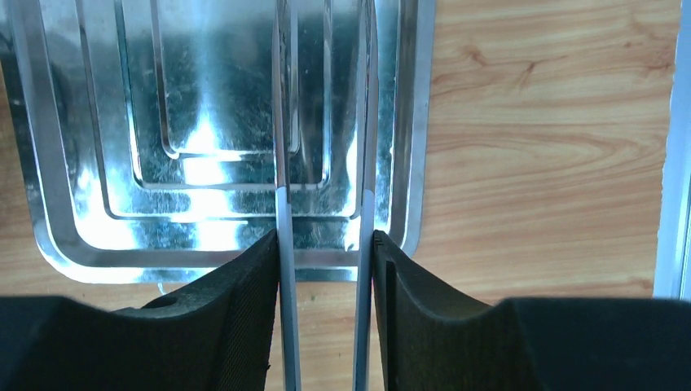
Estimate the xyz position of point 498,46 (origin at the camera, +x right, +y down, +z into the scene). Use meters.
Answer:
(0.103, -0.098, 0.230)

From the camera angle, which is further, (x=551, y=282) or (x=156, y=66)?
(x=551, y=282)

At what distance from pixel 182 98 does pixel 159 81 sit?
0.68 inches

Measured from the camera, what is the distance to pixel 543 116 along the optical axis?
242 millimetres

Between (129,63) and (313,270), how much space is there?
181 mm

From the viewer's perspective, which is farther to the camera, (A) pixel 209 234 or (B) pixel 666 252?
(B) pixel 666 252

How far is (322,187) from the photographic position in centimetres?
24.4

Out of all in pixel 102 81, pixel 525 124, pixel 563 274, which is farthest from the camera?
pixel 563 274

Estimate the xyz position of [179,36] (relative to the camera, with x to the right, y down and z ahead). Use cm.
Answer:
(-10.2, -9.9, 21.8)

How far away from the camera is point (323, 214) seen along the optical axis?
0.813 ft

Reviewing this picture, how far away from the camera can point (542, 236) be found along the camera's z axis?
26.1cm

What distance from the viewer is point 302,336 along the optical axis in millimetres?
269

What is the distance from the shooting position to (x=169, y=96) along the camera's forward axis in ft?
0.740

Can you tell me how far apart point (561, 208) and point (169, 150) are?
0.923ft

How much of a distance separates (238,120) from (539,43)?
0.207 metres

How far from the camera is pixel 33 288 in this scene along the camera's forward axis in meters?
0.250

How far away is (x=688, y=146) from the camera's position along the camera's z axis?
0.253 m
